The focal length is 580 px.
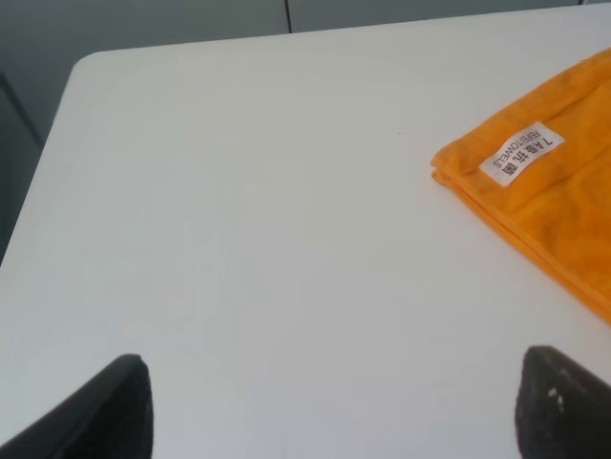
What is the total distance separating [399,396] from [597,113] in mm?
318

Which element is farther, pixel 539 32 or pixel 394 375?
pixel 539 32

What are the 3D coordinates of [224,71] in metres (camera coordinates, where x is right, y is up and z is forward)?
(-0.086, 0.168, 0.629)

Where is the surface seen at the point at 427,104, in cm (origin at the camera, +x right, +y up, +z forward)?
(12.0, 11.9, 56.8)

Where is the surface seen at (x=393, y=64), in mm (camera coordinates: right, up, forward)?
(94, 170, 610)

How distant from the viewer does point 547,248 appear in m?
0.446

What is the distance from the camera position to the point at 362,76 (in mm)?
604

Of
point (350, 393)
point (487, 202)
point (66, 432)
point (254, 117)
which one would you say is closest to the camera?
point (66, 432)

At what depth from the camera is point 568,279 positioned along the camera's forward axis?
1.432 feet

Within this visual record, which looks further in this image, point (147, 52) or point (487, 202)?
point (147, 52)

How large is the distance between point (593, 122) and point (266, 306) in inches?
12.98

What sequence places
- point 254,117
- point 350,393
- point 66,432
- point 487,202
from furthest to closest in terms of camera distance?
1. point 254,117
2. point 487,202
3. point 350,393
4. point 66,432

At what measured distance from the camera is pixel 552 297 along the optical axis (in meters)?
0.430

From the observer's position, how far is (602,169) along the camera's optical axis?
0.489 meters

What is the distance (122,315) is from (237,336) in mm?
94

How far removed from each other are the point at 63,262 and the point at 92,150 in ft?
0.435

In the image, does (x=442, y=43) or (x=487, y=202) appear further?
(x=442, y=43)

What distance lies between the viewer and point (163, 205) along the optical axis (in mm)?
518

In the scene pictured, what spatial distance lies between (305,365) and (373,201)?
0.524 feet

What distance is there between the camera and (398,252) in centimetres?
46.5

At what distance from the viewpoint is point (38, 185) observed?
54.6 cm

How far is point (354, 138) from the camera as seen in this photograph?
1.803 feet

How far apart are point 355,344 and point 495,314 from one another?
0.342 ft
